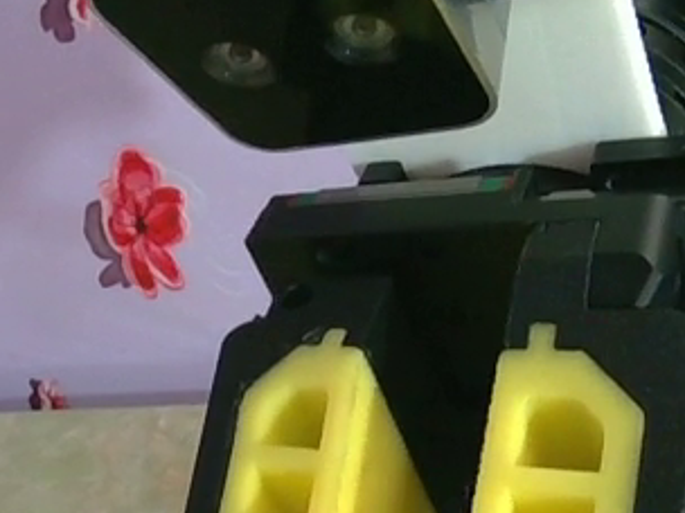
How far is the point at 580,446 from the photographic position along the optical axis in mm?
116

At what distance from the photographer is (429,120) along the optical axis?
0.119 metres

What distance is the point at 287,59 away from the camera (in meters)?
0.113

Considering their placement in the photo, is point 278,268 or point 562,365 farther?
point 278,268

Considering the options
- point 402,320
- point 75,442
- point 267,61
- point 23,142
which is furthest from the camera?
point 23,142

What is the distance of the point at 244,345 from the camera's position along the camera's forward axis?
0.465 ft

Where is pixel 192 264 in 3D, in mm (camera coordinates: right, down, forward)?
(-121, 7, 712)

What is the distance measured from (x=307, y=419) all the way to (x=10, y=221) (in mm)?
646

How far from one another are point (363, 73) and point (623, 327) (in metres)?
0.046

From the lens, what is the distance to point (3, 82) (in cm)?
68.8

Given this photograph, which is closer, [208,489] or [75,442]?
[208,489]

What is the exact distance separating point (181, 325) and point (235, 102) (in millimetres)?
622

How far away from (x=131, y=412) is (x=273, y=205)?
558 mm

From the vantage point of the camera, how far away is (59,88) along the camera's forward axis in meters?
0.685

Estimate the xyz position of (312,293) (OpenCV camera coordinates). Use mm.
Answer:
(-5, 6, 147)

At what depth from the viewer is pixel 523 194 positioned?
0.140 metres

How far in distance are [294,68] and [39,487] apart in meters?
0.536

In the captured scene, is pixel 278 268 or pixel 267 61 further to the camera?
pixel 278 268

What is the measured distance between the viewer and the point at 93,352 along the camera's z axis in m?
0.745

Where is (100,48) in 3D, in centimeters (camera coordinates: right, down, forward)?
(-18.3, -15.5, 67.3)

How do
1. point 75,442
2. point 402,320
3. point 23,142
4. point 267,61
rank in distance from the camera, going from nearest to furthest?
point 267,61 → point 402,320 → point 75,442 → point 23,142

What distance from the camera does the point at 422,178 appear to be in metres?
0.162

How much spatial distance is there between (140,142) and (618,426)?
2.033ft
